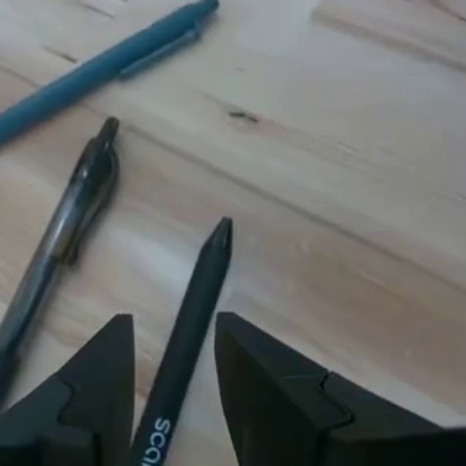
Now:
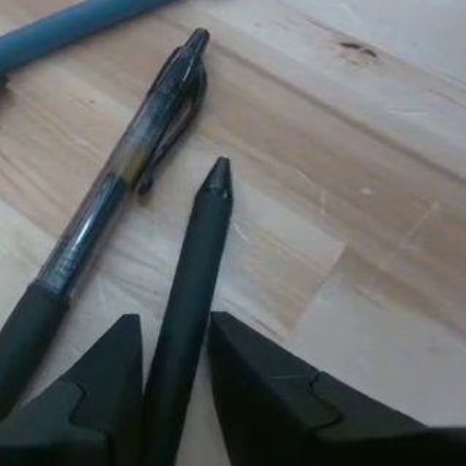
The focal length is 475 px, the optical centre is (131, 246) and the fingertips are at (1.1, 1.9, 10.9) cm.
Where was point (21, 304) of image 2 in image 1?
out of view
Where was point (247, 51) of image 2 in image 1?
[153, 129]
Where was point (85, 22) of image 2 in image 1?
[22, 119]
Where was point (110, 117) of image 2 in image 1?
[44, 198]
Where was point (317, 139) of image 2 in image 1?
[211, 200]
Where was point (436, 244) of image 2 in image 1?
[306, 279]
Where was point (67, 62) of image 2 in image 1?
[10, 153]
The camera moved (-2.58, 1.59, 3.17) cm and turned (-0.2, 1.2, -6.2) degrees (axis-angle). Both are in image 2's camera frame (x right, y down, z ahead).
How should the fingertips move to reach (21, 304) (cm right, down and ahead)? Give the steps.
Match in image 1: out of view, so can't triangulate
Estimated depth ≈ 11.1 cm
Right of the camera = (x - centre x) · depth / focal length = (21 - 131) · 11.1 / 475 = -2.6 cm
Down from the camera = (y - centre y) · depth / focal length = (304 - 246) · 11.1 / 475 = 1.4 cm
From the fingertips = (right, down, depth) - fingertips = (-2.6, 1.4, 11.1) - (1.1, 1.9, 10.9) = (-3.7, -0.5, 0.2) cm
Is that point where the fingertips would close? maybe
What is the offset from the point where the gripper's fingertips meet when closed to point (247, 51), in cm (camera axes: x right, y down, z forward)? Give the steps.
Match in image 1: (153, 129)
Lens distortion: small
With the camera's turn undone = (153, 129) rotated by (0.2, -1.2, 6.2) degrees = (156, 130)
Shift in x = 156 - 247 = -91 px
Pixels from centre = 156 - 131 = 25 px
Depth = (focal length · move right - pixels from centre · move ahead) / shift = (475 · (-2.58) - 25 · 3.17) / (-91) = (-1225.5 - 79.25) / (-91) = -1304.75 / (-91) = 14.3 cm
Right of the camera = (x - centre x) · depth / focal length = (247 - 131) · 14.3 / 475 = 3.5 cm
Down from the camera = (y - centre y) · depth / focal length = (51 - 246) · 14.3 / 475 = -5.9 cm
From the fingertips = (right, down, depth) - fingertips = (3.5, -5.9, 14.3) - (1.1, 1.9, 10.9) = (2.4, -7.8, 3.4) cm
Is that point where the fingertips would close? no
